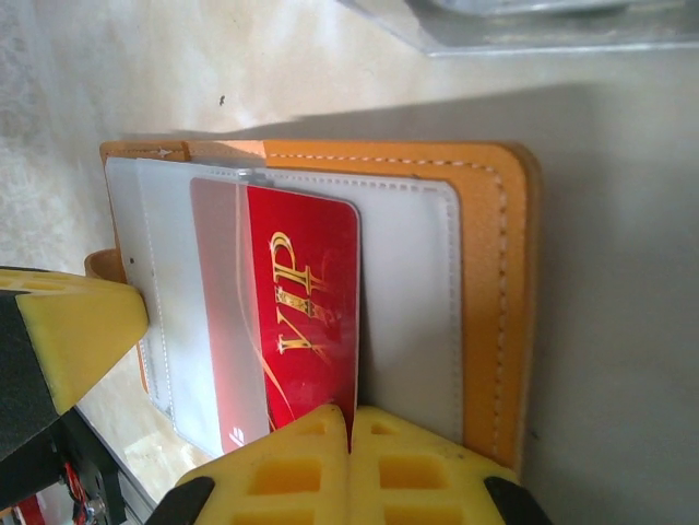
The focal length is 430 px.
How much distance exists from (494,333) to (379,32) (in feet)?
0.179

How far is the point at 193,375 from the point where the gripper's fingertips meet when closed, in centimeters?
6.4

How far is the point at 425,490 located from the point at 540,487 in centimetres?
2.7

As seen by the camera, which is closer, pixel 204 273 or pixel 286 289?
pixel 286 289

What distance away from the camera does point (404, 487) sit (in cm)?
7.2

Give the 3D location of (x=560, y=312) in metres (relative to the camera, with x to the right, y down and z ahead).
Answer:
(0.032, 0.007, 0.065)

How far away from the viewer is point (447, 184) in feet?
0.211

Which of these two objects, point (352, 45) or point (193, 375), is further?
point (193, 375)

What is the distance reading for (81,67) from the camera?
0.164 m

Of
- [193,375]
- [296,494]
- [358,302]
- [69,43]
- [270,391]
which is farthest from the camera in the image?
[69,43]

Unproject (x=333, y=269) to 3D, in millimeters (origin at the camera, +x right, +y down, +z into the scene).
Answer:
(-3, 0, 82)

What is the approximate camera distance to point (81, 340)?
123mm

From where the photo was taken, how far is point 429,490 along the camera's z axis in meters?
0.061

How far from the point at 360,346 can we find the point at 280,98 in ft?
0.186

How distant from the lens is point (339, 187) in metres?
0.079

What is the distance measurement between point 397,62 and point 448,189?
26 millimetres

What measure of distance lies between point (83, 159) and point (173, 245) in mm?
100

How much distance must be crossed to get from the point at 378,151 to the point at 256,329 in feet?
0.177

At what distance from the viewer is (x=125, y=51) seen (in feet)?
0.453

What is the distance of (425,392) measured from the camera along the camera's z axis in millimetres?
76

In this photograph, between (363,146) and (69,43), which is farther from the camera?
(69,43)

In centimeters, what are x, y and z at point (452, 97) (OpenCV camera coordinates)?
(1.7, -2.7, 6.9)

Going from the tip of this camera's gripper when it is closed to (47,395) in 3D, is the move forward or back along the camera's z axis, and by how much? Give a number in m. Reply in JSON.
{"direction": "forward", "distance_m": 0.023}

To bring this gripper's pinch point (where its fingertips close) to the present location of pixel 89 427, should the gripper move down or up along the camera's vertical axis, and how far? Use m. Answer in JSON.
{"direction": "down", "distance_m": 0.078}

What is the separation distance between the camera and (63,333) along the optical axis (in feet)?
0.387

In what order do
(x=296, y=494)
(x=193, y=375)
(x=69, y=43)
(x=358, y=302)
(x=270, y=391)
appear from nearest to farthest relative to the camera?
1. (x=296, y=494)
2. (x=358, y=302)
3. (x=270, y=391)
4. (x=193, y=375)
5. (x=69, y=43)

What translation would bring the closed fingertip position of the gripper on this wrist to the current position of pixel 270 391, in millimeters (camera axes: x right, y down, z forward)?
(-20, -5, 12)
